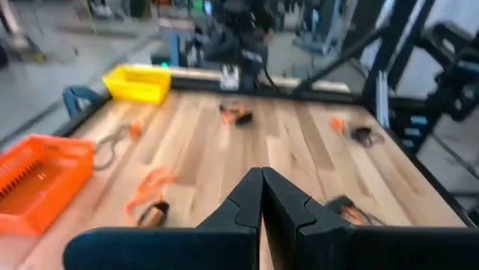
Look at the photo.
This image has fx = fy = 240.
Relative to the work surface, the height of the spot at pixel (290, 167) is 0.00 m.
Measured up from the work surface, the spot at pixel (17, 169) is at 0.03 m.
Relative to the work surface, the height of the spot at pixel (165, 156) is 0.00 m.
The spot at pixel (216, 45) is 0.18 m above the work surface.
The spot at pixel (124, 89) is 0.04 m above the work surface.
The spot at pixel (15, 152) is 0.05 m above the work surface.
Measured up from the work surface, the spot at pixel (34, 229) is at 0.02 m.
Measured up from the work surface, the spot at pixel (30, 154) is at 0.03 m.
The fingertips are 0.23 m off the work surface.
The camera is 0.30 m above the work surface.
